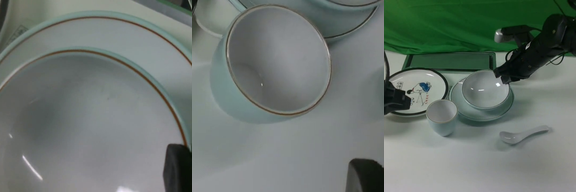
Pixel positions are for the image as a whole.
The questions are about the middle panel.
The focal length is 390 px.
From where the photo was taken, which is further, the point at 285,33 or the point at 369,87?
the point at 369,87

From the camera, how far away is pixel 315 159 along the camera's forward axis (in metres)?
0.32

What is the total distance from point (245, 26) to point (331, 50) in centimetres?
12.8

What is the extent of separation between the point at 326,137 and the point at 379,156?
0.05 m

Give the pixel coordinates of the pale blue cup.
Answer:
(278, 59)

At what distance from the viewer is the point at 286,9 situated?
9.87 inches

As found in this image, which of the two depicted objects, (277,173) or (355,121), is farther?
(355,121)

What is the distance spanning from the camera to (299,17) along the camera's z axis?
256 millimetres

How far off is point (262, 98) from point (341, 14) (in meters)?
0.11

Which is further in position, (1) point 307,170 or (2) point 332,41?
(2) point 332,41

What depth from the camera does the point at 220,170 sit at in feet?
0.92

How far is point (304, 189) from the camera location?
0.31 meters

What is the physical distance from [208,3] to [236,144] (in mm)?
117

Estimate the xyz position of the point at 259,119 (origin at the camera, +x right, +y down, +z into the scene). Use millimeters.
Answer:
(-18, 15, 251)

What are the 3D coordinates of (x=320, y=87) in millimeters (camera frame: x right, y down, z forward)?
(20, -5, 254)

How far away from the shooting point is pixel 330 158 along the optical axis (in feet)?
1.07

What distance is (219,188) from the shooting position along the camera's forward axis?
0.28 m

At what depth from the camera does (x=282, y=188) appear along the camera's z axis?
301 millimetres
